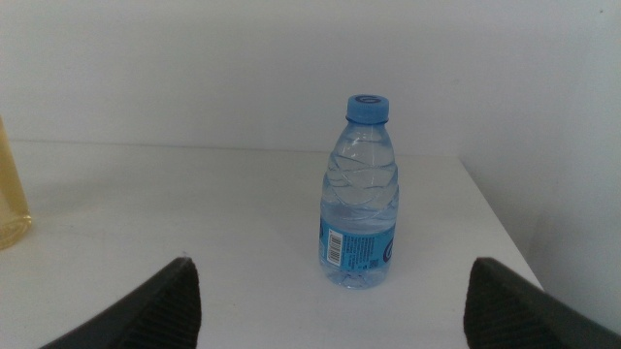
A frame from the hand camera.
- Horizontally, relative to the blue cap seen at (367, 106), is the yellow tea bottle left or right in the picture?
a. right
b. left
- b
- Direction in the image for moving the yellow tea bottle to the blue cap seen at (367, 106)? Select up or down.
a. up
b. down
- a
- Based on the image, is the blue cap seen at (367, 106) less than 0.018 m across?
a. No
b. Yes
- a
